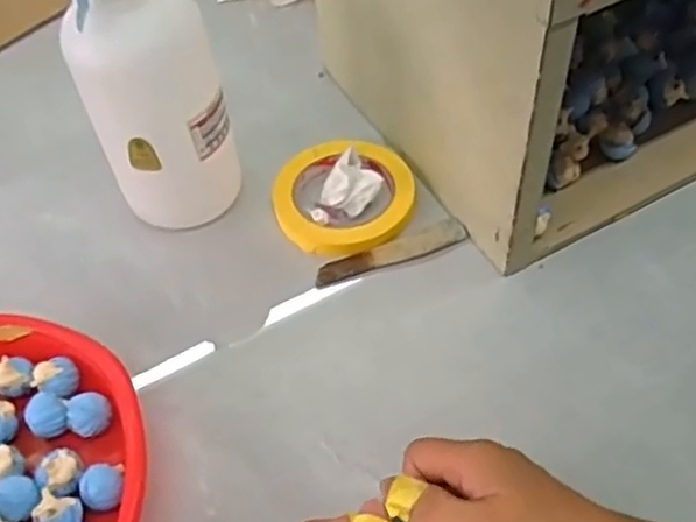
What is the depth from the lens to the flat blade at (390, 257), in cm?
57.6
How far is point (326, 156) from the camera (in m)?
0.600
